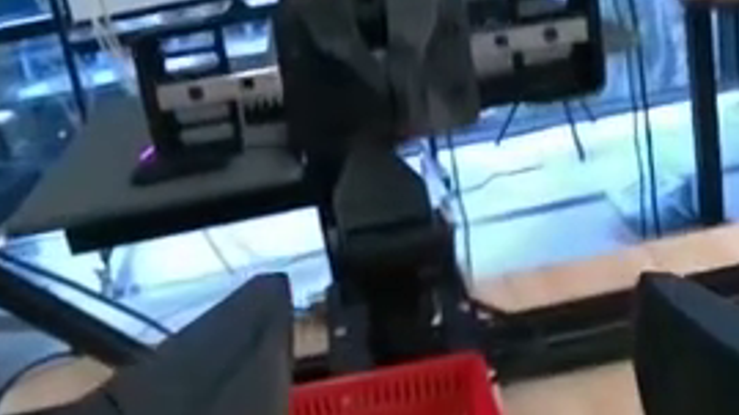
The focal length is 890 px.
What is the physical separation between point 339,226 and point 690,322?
1.798 ft

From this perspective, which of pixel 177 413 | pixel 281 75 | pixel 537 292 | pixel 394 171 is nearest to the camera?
pixel 177 413

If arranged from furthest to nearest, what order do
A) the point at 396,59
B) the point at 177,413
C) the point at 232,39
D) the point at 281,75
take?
the point at 232,39 > the point at 281,75 > the point at 396,59 > the point at 177,413

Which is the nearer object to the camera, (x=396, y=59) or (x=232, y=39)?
(x=396, y=59)

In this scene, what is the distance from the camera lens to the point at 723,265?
2.541 feet

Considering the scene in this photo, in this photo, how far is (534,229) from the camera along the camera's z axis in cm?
293.5

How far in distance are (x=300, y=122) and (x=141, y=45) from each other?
0.240 ft

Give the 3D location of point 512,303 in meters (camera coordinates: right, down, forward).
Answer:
(0.129, 0.085, 0.798)

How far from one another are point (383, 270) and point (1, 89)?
3.32 m

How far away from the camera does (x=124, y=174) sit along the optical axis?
46.16 inches

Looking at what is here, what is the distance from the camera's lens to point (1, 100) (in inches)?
140.69

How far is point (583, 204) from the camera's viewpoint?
3049mm

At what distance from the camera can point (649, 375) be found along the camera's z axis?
100mm

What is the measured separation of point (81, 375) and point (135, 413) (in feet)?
2.56

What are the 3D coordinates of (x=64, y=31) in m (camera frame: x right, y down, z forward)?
(-1.116, -0.649, 3.254)

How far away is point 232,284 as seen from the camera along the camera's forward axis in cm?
288.5

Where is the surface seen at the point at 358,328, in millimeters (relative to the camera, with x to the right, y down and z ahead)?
(-7, 90, 674)

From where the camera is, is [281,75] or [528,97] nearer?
[281,75]

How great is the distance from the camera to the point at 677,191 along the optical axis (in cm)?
299.4

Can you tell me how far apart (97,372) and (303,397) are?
10.49 inches

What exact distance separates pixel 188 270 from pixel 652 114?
1966 mm

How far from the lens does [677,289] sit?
0.322ft

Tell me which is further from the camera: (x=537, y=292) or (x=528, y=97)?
(x=537, y=292)
